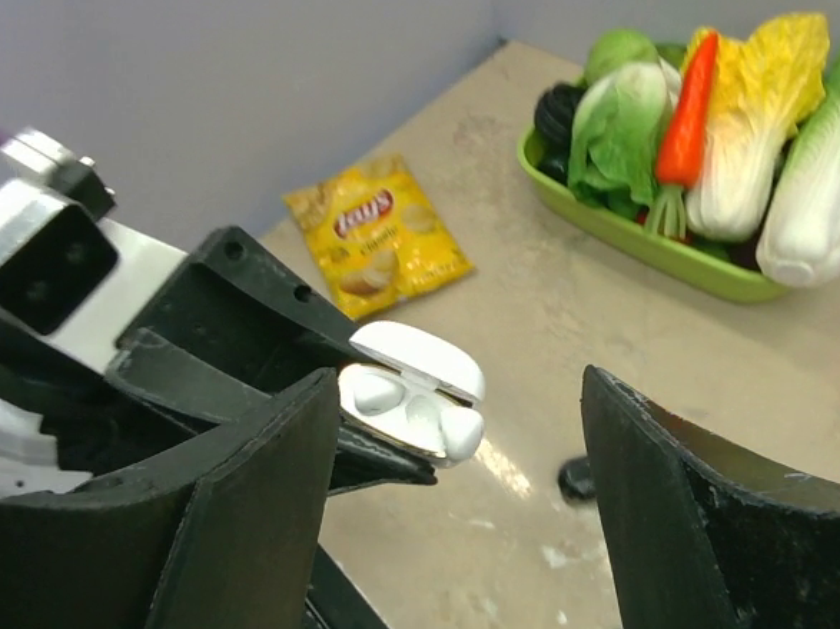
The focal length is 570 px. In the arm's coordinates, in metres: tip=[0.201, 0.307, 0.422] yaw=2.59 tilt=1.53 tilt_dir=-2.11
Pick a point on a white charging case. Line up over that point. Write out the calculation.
White charging case: at (418, 399)
Going straight down, the gripper lands at: (551, 621)
Gap right in the image: about -0.025 m
Gap up in the image: about 0.021 m
Image right, in the arm's axes = (cos(yaw), sin(yaw)) = (cos(2.59), sin(2.59)) = (-0.852, 0.524)
Image up, in the arm's axes = (-sin(yaw), cos(yaw)) = (-0.524, -0.852)
Move = gap right * image right + gap up * image up = -0.025 * (-0.852, 0.524) + 0.021 * (-0.524, -0.852) = (0.010, -0.031) m
Target = tip + move = (0.201, 0.307) + (0.010, -0.031) = (0.211, 0.276) m
Distance to move = sqrt(0.010^2 + (-0.031)^2) = 0.033 m
Lined up before moving (within 0.02 m)? 0.033 >= 0.02, so no
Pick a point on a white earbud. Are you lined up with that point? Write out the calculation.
White earbud: at (377, 395)
Going straight down, the gripper lands at: (551, 621)
Gap right in the image: about -0.037 m
Gap up in the image: about 0.020 m
Image right, in the arm's axes = (cos(yaw), sin(yaw)) = (cos(2.59), sin(2.59)) = (-0.852, 0.524)
Image up, in the arm's axes = (-sin(yaw), cos(yaw)) = (-0.524, -0.852)
Move = gap right * image right + gap up * image up = -0.037 * (-0.852, 0.524) + 0.020 * (-0.524, -0.852) = (0.021, -0.036) m
Target = tip + move = (0.201, 0.307) + (0.021, -0.036) = (0.222, 0.271) m
Distance to move = sqrt(0.021^2 + (-0.036)^2) = 0.042 m
Lined up (within 0.02 m)? 0.042 >= 0.02, so no
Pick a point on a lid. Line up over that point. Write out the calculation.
Lid: at (418, 353)
Going straight down, the gripper lands at: (551, 621)
Gap right in the image: about -0.021 m
Gap up in the image: about 0.030 m
Image right, in the arm's axes = (cos(yaw), sin(yaw)) = (cos(2.59), sin(2.59)) = (-0.852, 0.524)
Image up, in the arm's axes = (-sin(yaw), cos(yaw)) = (-0.524, -0.852)
Move = gap right * image right + gap up * image up = -0.021 * (-0.852, 0.524) + 0.030 * (-0.524, -0.852) = (0.002, -0.037) m
Target = tip + move = (0.201, 0.307) + (0.002, -0.037) = (0.203, 0.270) m
Distance to move = sqrt(0.002^2 + (-0.037)^2) = 0.037 m
Lined up before moving (within 0.02 m)? 0.037 >= 0.02, so no
